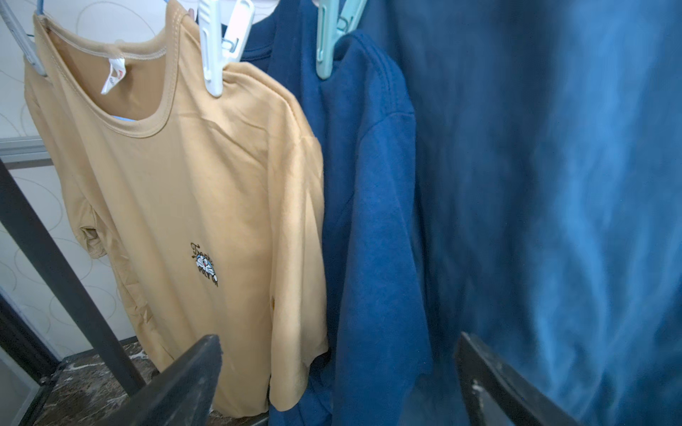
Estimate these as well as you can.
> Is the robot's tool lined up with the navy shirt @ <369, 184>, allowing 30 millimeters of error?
no
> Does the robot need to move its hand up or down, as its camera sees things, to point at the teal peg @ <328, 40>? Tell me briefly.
The gripper should go up.
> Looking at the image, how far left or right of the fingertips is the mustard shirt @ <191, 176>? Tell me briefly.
Looks like 133 millimeters to the left.
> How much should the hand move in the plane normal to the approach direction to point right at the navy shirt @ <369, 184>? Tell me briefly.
You'd move 18 millimeters to the right and 37 millimeters up.
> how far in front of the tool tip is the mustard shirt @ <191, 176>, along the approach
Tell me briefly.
Something like 144 millimeters.
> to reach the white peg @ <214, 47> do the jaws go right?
no
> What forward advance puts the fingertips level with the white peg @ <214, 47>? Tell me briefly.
The white peg @ <214, 47> is 137 millimeters ahead.
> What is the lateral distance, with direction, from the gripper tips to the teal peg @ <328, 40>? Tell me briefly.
Roughly 7 millimeters to the left for the teal peg @ <328, 40>.
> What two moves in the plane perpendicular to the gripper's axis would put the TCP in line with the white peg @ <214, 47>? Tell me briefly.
It's 88 millimeters to the left and 109 millimeters up.
